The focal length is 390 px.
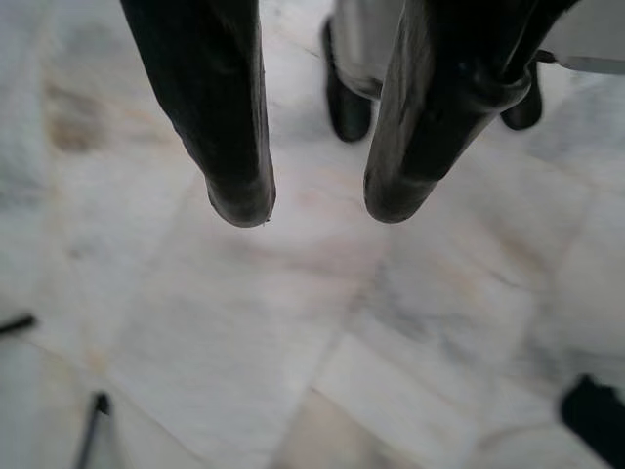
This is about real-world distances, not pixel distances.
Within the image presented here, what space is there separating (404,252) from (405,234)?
0.093 ft

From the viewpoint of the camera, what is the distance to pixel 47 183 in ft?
1.999

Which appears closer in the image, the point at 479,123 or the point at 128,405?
the point at 479,123

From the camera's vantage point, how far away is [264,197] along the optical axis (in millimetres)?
88

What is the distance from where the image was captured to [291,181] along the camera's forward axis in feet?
1.993

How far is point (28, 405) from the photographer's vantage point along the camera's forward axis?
672 mm

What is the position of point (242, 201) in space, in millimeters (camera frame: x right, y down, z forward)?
(-16, -8, 85)

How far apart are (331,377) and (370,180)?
0.585m

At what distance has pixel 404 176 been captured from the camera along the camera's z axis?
0.077 meters

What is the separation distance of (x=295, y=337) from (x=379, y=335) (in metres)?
0.136

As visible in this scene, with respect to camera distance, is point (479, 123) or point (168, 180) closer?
point (479, 123)

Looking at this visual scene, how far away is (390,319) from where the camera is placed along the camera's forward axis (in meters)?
0.625

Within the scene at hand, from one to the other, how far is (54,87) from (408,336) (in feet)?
2.253

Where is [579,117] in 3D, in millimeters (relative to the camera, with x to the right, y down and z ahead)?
(416, -189, 599)

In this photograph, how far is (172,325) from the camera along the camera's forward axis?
2.042ft

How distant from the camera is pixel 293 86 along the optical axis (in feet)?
1.945

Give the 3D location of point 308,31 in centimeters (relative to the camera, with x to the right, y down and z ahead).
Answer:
(-0.9, -31.5, 58.5)

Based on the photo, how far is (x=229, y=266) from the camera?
61.8 cm

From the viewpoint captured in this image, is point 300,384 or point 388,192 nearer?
point 388,192

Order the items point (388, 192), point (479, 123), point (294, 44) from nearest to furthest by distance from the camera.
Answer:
point (479, 123)
point (388, 192)
point (294, 44)

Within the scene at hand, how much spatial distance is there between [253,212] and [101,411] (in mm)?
687

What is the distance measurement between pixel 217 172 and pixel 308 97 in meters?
0.562

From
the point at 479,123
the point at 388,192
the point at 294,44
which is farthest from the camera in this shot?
the point at 294,44
